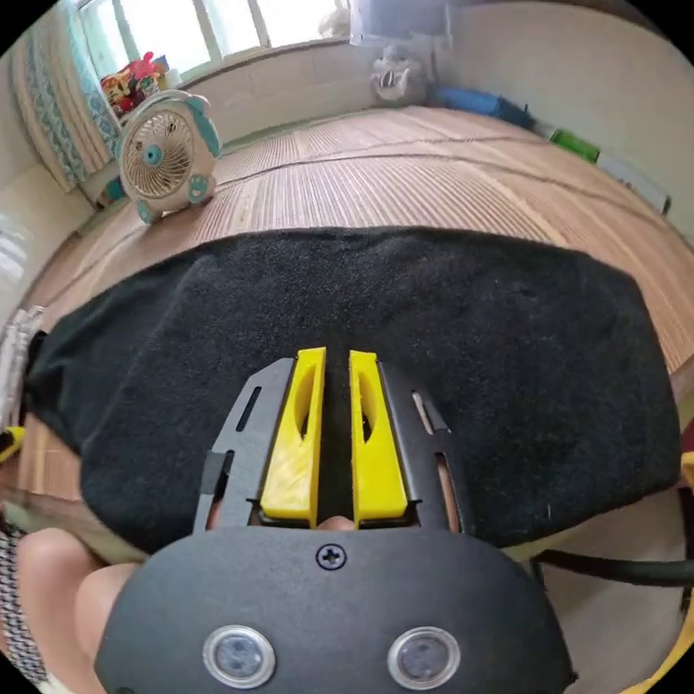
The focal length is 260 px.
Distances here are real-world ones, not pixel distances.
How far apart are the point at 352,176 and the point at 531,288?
0.387 metres

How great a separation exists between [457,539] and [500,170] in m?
0.611

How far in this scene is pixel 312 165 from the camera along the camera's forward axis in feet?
1.714

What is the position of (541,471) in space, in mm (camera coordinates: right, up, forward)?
(136, -84, 135)

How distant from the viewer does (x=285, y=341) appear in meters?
0.222

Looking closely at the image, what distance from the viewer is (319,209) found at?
369mm

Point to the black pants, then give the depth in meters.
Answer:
[412,311], 0.215 meters

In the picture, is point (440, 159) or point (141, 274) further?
point (440, 159)

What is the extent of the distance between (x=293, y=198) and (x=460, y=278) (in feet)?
1.134

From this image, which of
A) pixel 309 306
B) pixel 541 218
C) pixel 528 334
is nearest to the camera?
pixel 528 334

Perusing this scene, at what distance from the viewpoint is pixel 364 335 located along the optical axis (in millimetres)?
208

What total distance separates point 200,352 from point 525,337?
1.005 ft

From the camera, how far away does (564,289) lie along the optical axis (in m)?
0.200

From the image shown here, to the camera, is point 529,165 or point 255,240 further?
point 529,165

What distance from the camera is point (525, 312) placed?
0.195m

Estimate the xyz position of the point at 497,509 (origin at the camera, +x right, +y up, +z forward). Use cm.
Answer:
(10.0, -10.4, 13.0)

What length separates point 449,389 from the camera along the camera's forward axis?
17.5 centimetres

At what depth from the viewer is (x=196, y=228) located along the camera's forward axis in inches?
17.87
